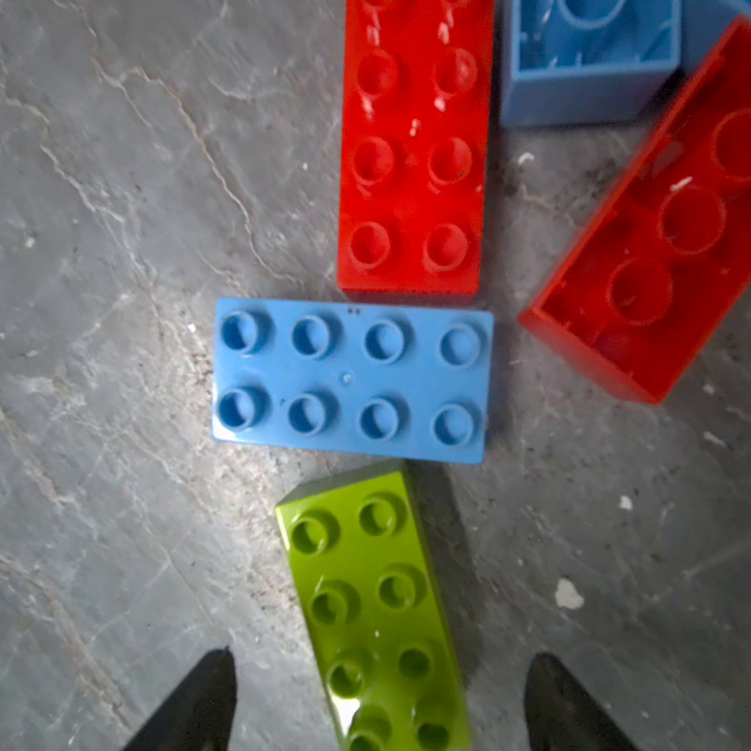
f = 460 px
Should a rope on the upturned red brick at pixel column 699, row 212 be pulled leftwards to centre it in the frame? Yes
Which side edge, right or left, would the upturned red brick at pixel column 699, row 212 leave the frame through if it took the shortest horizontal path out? Right
